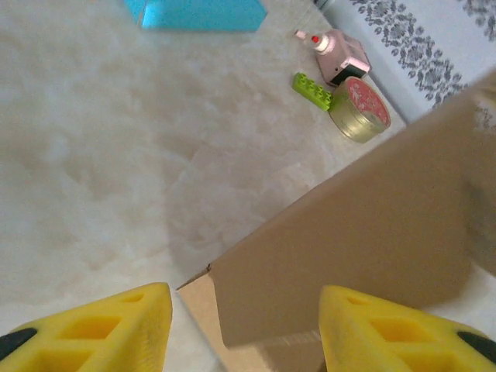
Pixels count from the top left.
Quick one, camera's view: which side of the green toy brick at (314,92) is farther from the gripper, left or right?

right

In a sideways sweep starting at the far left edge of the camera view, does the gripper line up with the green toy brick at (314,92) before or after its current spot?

after

